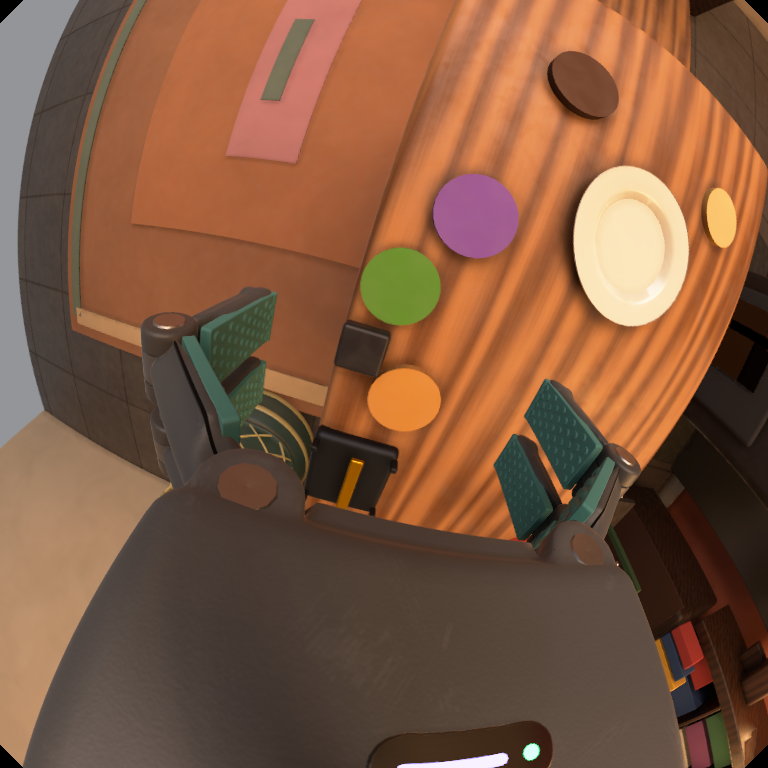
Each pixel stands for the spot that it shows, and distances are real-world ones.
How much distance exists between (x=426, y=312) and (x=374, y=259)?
3.17 inches

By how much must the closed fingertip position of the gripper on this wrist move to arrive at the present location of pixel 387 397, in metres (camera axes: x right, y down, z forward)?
(-0.002, 0.014, 0.258)

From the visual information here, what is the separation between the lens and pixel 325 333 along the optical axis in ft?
3.987

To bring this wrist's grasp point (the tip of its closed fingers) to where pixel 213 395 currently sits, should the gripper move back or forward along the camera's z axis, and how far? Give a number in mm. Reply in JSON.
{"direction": "back", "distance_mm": 77}

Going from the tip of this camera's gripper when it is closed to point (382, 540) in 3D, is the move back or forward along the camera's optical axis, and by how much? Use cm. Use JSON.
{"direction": "back", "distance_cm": 9.0}

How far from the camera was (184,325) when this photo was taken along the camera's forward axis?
2.68 inches

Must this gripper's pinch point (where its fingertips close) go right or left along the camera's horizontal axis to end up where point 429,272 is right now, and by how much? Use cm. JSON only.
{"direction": "right", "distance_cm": 4.1}

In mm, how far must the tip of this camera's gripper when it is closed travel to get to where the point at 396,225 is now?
241

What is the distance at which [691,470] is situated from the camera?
125.9 centimetres

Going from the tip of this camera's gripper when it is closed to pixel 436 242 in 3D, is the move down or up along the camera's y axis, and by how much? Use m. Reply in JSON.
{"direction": "up", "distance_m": 0.151}

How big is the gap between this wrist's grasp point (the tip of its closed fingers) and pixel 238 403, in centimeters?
6.3

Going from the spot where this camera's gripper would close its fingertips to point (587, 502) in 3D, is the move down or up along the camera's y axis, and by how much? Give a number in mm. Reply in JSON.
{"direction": "down", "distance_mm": 24}

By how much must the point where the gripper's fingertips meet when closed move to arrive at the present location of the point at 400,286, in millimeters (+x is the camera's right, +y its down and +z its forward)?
(11, -106, 198)

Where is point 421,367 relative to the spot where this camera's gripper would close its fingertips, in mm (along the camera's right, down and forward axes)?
(38, -22, 249)

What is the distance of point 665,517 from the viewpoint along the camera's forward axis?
1301 millimetres

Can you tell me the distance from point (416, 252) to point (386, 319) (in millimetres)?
81

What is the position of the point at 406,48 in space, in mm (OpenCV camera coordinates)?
(79, -1174, 662)

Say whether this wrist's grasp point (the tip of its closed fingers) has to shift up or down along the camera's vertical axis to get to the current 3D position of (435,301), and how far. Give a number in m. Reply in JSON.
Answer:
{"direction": "up", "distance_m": 0.091}

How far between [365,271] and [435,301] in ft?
0.268

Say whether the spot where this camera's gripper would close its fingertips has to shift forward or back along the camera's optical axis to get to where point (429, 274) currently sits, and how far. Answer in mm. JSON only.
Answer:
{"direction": "forward", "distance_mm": 190}
